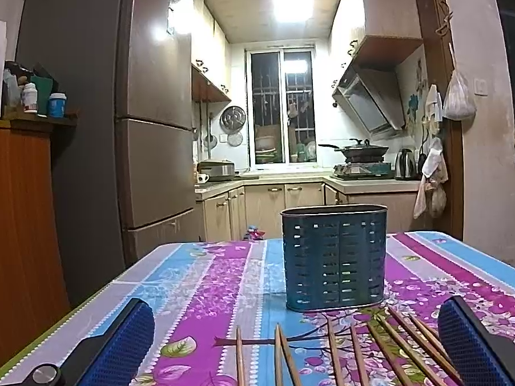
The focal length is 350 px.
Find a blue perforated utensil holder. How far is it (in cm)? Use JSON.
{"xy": [334, 252], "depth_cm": 47.0}
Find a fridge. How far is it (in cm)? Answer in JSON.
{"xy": [100, 20], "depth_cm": 96.3}
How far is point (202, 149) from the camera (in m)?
3.649
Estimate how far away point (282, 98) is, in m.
3.894
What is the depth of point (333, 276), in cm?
47.5
